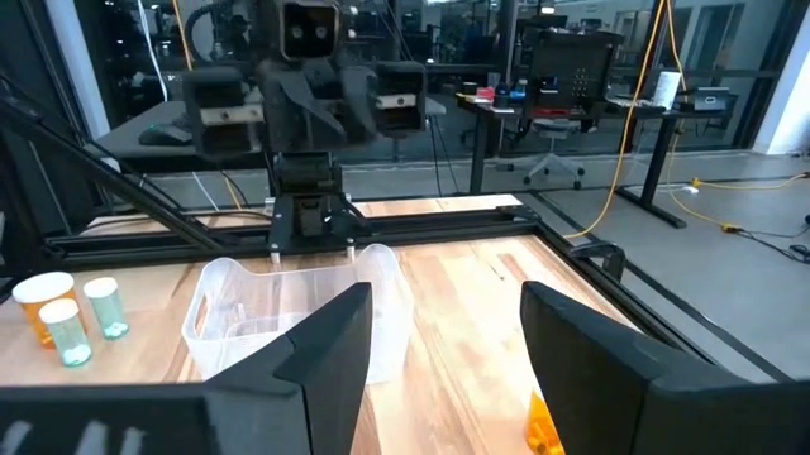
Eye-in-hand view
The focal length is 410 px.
how far r the fingers from the white cap at (x=60, y=310)
(in m) Roughly is fine.
Answer: 0.43
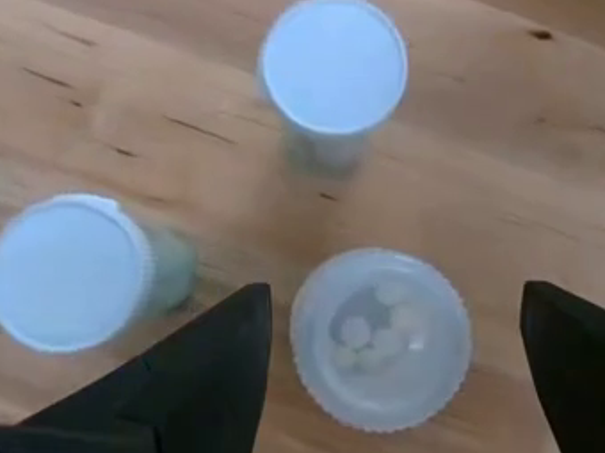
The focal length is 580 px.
how far r the fingers from the white cap at (x=66, y=274)
(in m) Roughly is fine.
Answer: 0.06
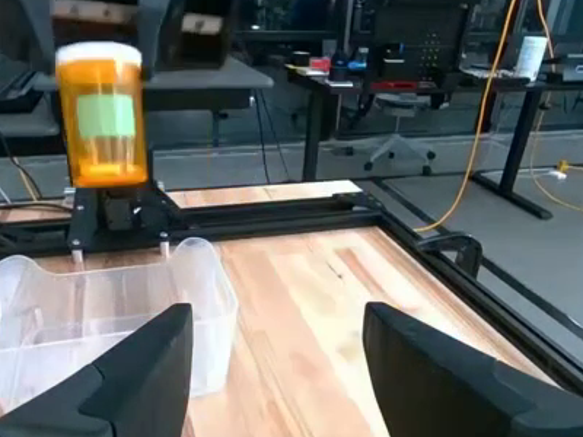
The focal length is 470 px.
how far r the fingers from the orange bottle at (x=99, y=66)
(in m) Roughly is fine.
Answer: 0.18
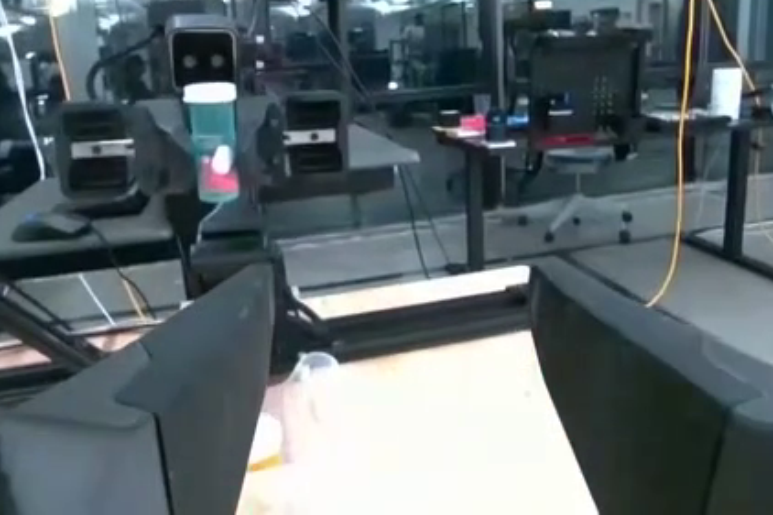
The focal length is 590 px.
how far r the fingers from the white cap at (x=207, y=92)
(in m) Roughly is fine.
Answer: 0.28
